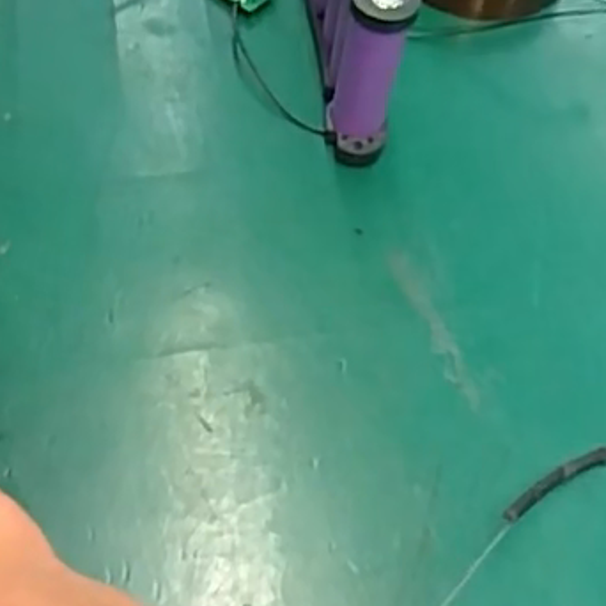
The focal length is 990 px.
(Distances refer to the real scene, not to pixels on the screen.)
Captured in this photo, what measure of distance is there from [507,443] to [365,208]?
0.343ft

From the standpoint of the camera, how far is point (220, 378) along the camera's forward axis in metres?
0.345

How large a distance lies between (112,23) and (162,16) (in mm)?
22

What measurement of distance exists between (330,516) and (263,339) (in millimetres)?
67

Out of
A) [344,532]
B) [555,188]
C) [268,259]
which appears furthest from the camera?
[555,188]

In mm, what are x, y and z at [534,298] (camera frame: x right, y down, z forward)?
(88, -2, 376)

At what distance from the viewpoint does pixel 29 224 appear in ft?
1.187

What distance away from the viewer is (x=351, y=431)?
0.341m

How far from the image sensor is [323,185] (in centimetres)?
38.7

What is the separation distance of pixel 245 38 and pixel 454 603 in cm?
25.0

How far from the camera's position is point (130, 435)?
32.9 cm

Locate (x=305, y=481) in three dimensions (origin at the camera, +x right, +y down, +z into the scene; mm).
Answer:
(1, 58, 332)

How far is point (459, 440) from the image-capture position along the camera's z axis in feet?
1.119

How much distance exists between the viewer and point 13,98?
389 millimetres

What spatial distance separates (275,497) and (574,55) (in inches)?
9.64

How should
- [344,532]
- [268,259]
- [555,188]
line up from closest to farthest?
[344,532] < [268,259] < [555,188]

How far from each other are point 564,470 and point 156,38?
0.240 meters

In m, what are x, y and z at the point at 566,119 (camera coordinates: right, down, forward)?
(0.116, -0.081, 0.431)

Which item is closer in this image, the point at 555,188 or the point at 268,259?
the point at 268,259

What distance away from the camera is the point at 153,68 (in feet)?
1.338

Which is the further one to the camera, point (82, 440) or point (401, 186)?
point (401, 186)

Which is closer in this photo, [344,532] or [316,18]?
[344,532]

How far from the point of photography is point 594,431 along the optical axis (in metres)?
0.342
